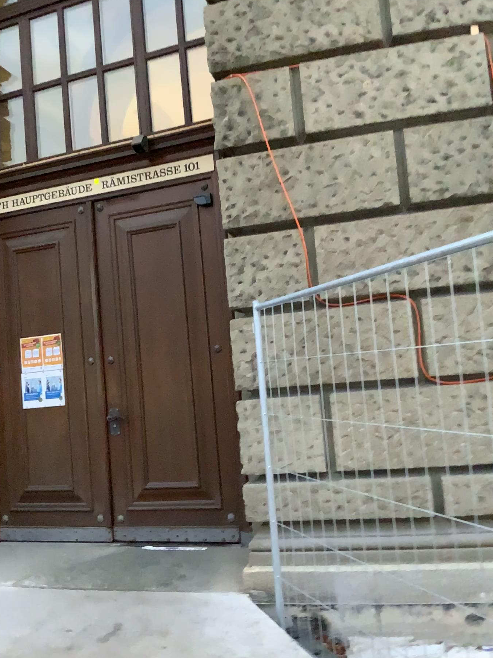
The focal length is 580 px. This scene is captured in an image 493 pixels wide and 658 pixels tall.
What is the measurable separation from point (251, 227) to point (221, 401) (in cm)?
148

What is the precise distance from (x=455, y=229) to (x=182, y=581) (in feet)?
8.79

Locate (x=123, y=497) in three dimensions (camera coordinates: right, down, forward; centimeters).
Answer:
(-99, 135, 465)

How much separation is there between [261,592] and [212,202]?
273cm

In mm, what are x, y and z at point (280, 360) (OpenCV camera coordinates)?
(190, 175, 3195)

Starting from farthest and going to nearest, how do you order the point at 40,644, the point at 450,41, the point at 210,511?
1. the point at 210,511
2. the point at 450,41
3. the point at 40,644

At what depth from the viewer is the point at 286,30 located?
140 inches

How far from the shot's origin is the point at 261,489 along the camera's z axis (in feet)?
11.6

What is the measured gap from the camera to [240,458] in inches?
145

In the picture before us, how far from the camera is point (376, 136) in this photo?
3.43 metres

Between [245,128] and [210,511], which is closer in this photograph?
[245,128]

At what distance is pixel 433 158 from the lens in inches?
132

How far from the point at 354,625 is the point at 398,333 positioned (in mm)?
1544

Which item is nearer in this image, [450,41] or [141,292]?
[450,41]

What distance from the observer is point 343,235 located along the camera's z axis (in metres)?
3.42

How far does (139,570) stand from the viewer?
385 centimetres

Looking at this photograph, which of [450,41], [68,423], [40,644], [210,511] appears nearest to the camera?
[40,644]

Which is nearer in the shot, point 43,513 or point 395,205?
point 395,205

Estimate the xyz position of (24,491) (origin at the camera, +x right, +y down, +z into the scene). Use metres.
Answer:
(-1.89, 1.39, 4.97)

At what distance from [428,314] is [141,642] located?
7.33ft

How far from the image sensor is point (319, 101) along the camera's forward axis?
3.52 meters

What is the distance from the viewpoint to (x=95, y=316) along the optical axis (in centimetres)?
478

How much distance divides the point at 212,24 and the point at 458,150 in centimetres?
174
